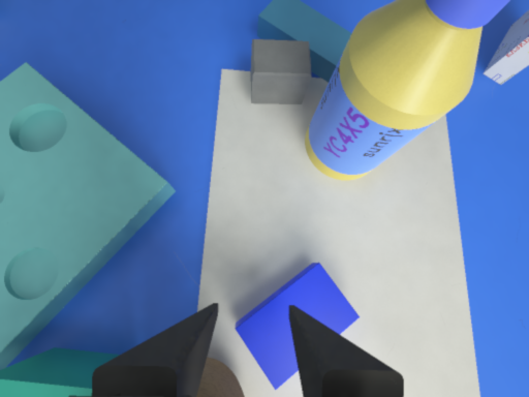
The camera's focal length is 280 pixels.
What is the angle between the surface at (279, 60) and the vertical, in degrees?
90

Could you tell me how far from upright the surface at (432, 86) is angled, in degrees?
34

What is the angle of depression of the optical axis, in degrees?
75

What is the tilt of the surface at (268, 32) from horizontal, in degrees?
90

